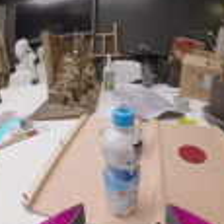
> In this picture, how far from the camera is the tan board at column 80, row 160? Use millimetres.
446 millimetres
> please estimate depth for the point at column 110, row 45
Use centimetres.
252 centimetres
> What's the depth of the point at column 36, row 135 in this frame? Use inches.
23 inches
